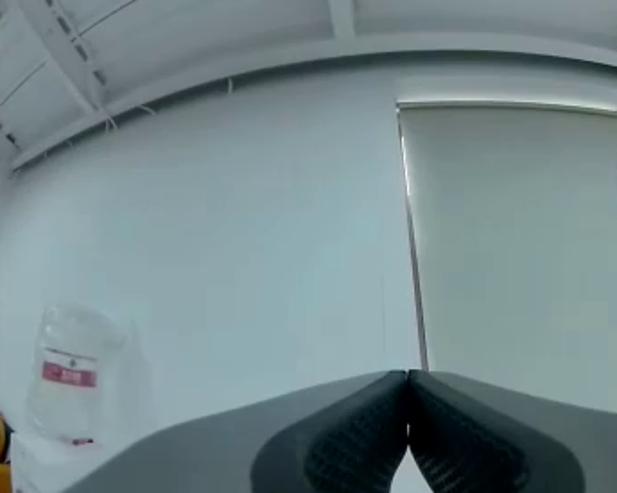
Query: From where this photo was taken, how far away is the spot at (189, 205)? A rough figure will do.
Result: 1.5m
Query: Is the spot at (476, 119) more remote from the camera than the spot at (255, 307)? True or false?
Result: True
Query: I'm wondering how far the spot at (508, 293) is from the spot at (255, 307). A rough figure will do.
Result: 1.0m
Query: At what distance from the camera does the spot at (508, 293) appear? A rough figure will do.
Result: 0.8m
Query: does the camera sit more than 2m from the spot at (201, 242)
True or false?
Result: False
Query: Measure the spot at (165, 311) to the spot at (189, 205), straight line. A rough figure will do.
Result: 0.5m
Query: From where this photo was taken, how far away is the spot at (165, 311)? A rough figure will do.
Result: 1.2m
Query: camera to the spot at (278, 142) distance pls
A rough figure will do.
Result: 1.5m
